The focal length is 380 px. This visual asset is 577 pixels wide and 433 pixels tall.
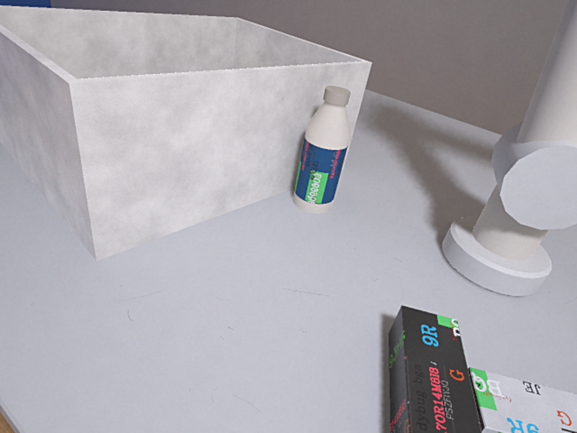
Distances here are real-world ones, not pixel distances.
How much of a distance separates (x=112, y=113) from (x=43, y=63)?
6.5cm

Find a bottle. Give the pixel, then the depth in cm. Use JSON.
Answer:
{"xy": [323, 152], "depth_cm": 45.6}

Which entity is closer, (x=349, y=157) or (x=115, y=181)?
(x=115, y=181)

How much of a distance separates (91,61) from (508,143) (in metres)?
0.56

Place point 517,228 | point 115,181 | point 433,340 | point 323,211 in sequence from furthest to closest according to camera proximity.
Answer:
point 323,211 → point 517,228 → point 115,181 → point 433,340

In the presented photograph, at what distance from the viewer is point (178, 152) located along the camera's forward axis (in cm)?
37.6

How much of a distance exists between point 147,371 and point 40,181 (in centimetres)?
27.8

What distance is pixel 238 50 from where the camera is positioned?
706mm

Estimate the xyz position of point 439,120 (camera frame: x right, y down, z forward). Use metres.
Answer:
(0.382, -0.243, 0.963)

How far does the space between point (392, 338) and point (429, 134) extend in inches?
25.13

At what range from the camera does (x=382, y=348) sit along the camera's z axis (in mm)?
337

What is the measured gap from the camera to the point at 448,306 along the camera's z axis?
0.40 m

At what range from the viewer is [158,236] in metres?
0.41

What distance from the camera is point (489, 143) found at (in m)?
0.87

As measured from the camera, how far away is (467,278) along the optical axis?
435mm

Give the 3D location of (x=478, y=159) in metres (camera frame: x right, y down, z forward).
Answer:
(0.386, -0.116, 0.775)

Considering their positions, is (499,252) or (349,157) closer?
(499,252)

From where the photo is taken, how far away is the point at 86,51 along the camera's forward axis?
0.54 meters
